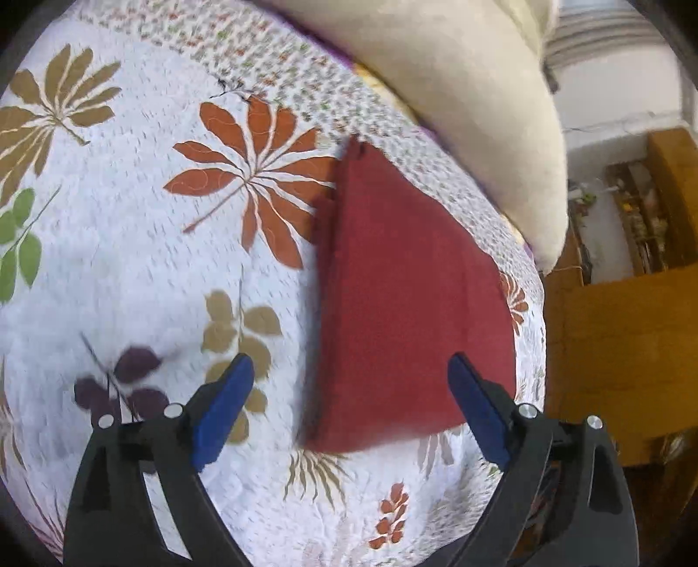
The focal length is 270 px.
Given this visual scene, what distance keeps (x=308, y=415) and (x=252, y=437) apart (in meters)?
0.050

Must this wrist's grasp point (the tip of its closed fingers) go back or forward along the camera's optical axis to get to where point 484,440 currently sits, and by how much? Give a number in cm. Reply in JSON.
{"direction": "back", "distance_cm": 5.6}

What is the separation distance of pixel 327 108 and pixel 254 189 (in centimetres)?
16.4

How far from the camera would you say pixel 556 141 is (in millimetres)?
422

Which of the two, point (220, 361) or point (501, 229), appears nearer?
point (220, 361)

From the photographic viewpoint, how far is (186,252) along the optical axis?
14.6 centimetres

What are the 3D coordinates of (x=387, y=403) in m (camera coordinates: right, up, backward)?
(0.035, -0.106, -0.228)

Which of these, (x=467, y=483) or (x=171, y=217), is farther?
(x=467, y=483)

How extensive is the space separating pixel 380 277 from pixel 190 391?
190mm

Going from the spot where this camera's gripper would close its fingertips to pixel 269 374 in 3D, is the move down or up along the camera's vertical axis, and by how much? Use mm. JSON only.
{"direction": "down", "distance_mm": 26}

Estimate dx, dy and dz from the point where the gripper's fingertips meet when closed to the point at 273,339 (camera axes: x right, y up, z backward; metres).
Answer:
(-0.054, -0.002, -0.053)

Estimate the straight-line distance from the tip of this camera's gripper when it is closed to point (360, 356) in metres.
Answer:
0.093

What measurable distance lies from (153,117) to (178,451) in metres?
0.209

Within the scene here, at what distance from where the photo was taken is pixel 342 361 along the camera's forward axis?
0.207 metres

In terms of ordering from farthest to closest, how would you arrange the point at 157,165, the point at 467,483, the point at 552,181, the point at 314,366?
1. the point at 552,181
2. the point at 467,483
3. the point at 314,366
4. the point at 157,165

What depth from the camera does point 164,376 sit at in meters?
0.124

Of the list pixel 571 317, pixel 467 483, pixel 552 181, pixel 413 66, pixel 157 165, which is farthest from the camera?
pixel 571 317

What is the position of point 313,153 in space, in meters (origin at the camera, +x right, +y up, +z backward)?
(-0.036, 0.136, -0.246)

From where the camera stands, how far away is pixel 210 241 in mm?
160

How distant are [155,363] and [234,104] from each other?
21.6 cm

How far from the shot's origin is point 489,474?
41.5 cm

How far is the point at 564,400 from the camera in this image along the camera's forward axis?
4.103 ft

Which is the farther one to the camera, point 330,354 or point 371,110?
point 371,110

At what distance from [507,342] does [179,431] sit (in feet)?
1.918

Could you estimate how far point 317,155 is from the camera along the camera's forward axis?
0.821 feet

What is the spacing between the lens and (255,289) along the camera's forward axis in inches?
7.11

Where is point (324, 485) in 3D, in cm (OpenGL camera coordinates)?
(-2.2, -17.6, -19.0)
